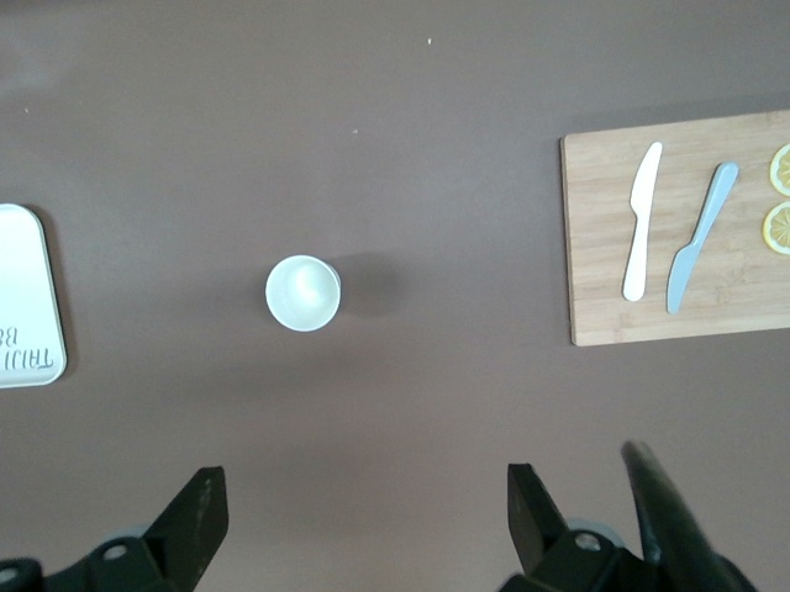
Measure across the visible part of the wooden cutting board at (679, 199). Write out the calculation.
Physical size ≈ 23.9 cm
Edges: (674, 123), (688, 336)
Size in pixels = √((688 - 674)² + (336 - 123)²) = 213 px
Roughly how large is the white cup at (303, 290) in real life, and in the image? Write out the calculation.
Physical size ≈ 8.3 cm
Edges: (303, 255), (303, 331)
Size in pixels = 331 - 255 = 76 px
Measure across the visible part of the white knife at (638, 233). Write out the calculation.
Physical size ≈ 17.0 cm
Edges: (630, 300), (649, 147)
Size in pixels = √((649 - 630)² + (300 - 147)²) = 154 px
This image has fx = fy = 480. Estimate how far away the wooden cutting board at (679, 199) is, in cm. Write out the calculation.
Depth = focal length · physical size / size in pixels = 480 · 23.9 / 213 = 53.9 cm
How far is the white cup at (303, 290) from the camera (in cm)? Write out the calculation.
Depth = focal length · physical size / size in pixels = 480 · 8.3 / 76 = 52.4 cm
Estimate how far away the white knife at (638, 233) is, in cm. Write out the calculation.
Depth = focal length · physical size / size in pixels = 480 · 17.0 / 154 = 53.0 cm
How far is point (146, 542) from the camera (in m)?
0.11
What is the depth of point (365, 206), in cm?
55.2
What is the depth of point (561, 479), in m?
0.59
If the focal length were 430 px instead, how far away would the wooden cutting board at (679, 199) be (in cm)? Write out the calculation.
Depth = focal length · physical size / size in pixels = 430 · 23.9 / 213 = 48.2 cm
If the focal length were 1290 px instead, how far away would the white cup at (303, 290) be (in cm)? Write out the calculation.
Depth = focal length · physical size / size in pixels = 1290 · 8.3 / 76 = 140.9 cm
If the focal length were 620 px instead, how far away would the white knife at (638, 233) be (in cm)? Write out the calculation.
Depth = focal length · physical size / size in pixels = 620 · 17.0 / 154 = 68.4 cm
